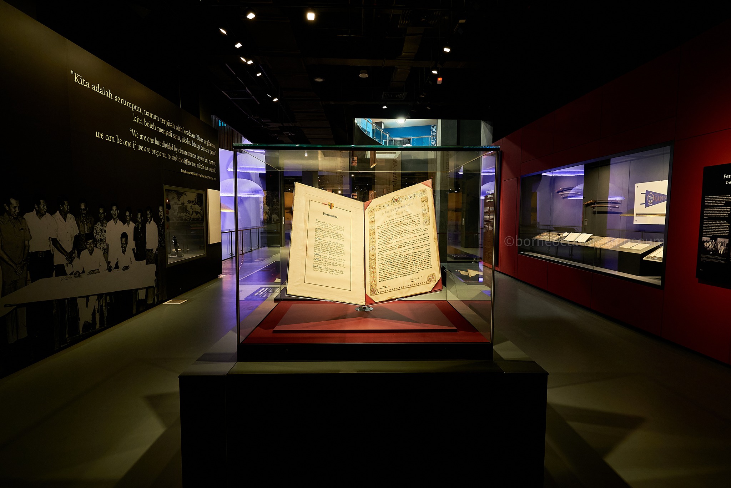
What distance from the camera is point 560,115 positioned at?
5004 millimetres

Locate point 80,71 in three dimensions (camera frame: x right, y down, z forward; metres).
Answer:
(-2.96, -1.79, 3.25)

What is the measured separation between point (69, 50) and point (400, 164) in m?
3.98

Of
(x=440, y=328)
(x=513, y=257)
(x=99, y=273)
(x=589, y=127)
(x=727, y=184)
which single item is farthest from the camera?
(x=513, y=257)

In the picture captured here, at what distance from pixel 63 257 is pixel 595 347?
5.38 metres

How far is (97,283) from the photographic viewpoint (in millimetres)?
3475

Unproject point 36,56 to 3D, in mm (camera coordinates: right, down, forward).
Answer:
(-2937, -1670, 2787)

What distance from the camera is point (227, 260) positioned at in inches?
322

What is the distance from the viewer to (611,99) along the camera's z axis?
398 centimetres

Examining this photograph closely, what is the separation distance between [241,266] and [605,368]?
10.3ft

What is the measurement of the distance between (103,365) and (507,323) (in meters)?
4.20

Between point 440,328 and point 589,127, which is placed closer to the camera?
point 440,328

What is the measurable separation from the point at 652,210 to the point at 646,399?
253cm

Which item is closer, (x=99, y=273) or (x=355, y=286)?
(x=355, y=286)

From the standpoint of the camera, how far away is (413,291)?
1.11 metres

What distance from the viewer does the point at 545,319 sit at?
4023mm

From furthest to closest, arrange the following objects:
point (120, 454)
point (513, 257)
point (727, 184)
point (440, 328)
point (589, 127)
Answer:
point (513, 257) > point (589, 127) > point (727, 184) > point (120, 454) > point (440, 328)

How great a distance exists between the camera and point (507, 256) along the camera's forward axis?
6.93m

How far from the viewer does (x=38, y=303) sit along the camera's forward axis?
282 cm

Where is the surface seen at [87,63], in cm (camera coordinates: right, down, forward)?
(-296, -193, 333)

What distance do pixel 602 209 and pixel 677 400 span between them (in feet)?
10.1

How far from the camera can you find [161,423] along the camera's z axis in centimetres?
197

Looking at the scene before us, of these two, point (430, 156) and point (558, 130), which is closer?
point (430, 156)
